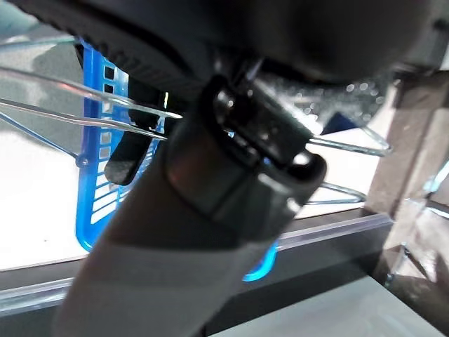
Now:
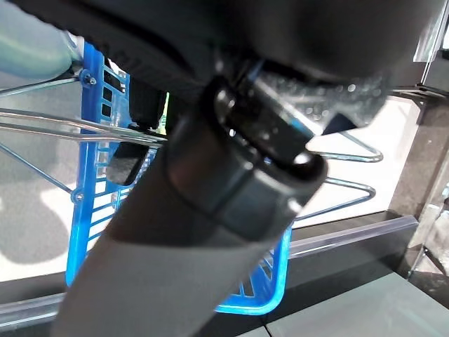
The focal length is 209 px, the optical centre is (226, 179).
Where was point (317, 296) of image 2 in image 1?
[268, 302]
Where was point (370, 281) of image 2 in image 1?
[337, 285]
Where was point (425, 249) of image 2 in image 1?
[405, 250]
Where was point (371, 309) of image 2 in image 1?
[331, 319]
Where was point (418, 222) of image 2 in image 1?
[393, 221]
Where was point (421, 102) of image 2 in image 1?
[398, 81]
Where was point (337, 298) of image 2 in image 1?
[293, 305]
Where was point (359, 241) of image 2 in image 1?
[315, 241]
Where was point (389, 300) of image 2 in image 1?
[355, 308]
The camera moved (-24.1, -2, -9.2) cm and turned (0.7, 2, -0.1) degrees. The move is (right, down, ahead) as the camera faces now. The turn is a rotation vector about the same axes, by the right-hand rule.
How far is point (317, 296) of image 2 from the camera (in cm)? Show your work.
Match in image 1: (268, 302)
Lens distortion: small
Without the rotation = (268, 302) rotated by (-0.7, -2, 0.1) degrees = (261, 305)
Disparity in x = 261 - 317 = -56 px
Pixels from centre = 261 - 226 = 35 px
Depth = (focal length · move right - pixels from centre · move ahead) / disparity = (209 · (-24.1) - 35 · (-9.2)) / (-56) = (-5036.9 - (-322)) / (-56) = -4714.9 / (-56) = 84.2 cm
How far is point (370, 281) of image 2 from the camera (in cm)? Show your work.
Match in image 1: (337, 285)
Lens distortion: small
Without the rotation = (337, 285) rotated by (-0.7, -2, 0.1) degrees = (328, 287)
Disparity in x = 328 - 370 = -42 px
Pixels from centre = 328 - 226 = 102 px
Depth = (focal length · move right - pixels from centre · move ahead) / disparity = (209 · (-24.1) - 102 · (-9.2)) / (-42) = (-5036.9 - (-938.4)) / (-42) = -4098.5 / (-42) = 97.6 cm
